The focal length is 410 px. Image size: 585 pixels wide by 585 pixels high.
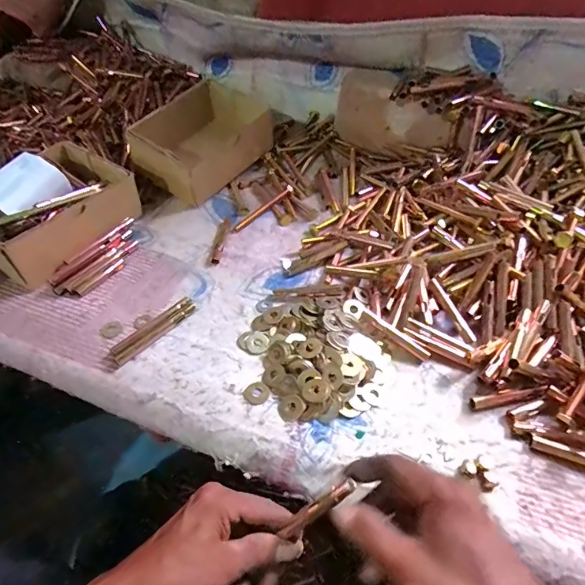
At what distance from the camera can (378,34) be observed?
0.607 meters

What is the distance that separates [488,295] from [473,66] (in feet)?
1.217

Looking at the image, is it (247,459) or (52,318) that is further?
(52,318)

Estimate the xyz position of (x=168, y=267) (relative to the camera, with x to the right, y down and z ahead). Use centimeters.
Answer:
(-15.9, -3.1, 52.7)

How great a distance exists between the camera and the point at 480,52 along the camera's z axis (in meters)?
0.602

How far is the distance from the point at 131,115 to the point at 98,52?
201 millimetres

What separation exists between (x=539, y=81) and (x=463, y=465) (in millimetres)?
580

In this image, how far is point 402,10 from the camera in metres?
0.799

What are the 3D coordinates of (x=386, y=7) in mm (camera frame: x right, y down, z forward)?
(179, -545, 787)

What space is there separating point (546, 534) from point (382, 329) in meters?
0.222

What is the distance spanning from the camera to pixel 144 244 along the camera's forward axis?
54.8cm

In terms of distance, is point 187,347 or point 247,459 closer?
point 247,459

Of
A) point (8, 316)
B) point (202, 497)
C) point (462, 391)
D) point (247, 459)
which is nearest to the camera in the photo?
point (202, 497)

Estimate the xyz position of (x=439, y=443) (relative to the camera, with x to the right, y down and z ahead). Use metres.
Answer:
(0.138, 0.141, 0.385)

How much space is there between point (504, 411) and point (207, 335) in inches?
12.50

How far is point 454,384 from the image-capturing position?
0.428m

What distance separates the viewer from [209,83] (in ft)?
2.176

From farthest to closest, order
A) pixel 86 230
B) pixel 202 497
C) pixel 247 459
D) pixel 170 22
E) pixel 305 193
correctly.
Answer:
pixel 170 22 > pixel 305 193 > pixel 86 230 > pixel 247 459 > pixel 202 497

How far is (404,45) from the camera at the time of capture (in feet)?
2.023

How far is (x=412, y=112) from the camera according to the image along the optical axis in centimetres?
63.6

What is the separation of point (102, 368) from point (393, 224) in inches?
15.77

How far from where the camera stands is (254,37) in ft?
2.161

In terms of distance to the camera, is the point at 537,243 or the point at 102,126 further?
the point at 102,126
